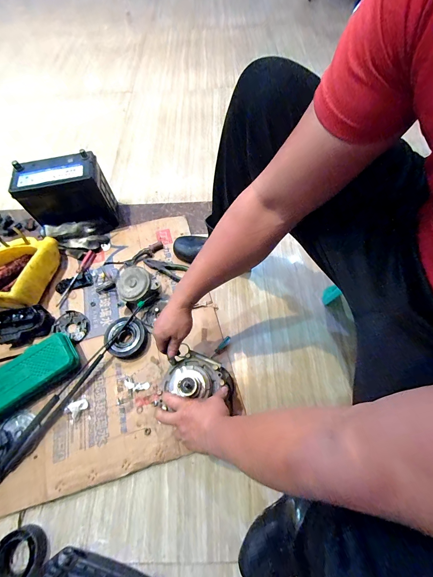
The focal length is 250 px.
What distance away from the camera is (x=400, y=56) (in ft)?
0.63

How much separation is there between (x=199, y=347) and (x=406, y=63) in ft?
2.00

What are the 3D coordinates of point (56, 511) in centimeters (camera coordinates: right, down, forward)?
(-33.7, 47.0, 53.1)

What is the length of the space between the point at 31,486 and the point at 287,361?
0.64 metres

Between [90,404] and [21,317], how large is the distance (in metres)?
0.29

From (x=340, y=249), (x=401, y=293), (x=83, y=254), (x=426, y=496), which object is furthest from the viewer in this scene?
(x=83, y=254)

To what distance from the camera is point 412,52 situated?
184mm

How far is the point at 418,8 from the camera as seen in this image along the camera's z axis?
0.552ft

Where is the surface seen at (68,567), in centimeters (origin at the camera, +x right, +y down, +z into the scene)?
(-27.1, 50.9, 46.1)

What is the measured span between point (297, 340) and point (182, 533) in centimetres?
48.9

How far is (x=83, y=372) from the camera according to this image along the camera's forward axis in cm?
61.8

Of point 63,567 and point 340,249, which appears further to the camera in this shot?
point 63,567

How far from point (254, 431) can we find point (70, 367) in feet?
1.70

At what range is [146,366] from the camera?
648mm

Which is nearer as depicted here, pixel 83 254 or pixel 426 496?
pixel 426 496

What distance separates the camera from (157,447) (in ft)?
1.85

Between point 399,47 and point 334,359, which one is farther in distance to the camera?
point 334,359

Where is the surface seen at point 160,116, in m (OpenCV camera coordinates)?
(-0.285, -0.882, 1.288)

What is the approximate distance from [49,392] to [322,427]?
0.66 metres

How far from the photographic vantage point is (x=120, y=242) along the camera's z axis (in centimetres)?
83.5

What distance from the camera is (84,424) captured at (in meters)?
0.59

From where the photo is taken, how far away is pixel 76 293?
74.4 centimetres

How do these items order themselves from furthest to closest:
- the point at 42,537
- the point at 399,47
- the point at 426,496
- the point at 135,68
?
1. the point at 135,68
2. the point at 42,537
3. the point at 399,47
4. the point at 426,496
